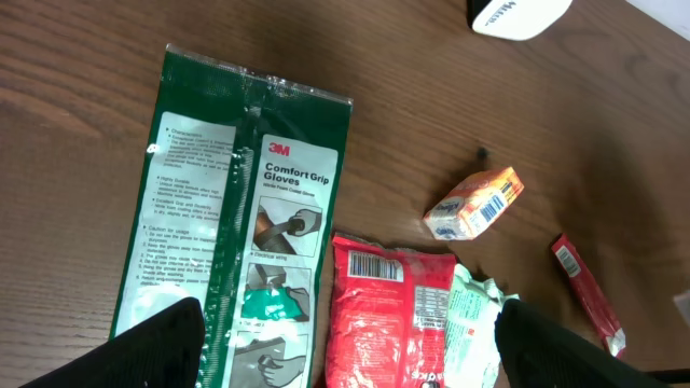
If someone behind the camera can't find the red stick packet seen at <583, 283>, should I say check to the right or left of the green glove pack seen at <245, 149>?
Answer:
right
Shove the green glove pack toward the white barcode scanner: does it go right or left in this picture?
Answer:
right
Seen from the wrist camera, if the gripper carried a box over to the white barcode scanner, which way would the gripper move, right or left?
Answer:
right
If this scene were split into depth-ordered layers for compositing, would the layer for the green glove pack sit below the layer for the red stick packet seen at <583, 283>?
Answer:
no
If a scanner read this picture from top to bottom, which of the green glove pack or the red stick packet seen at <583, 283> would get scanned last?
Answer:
the red stick packet
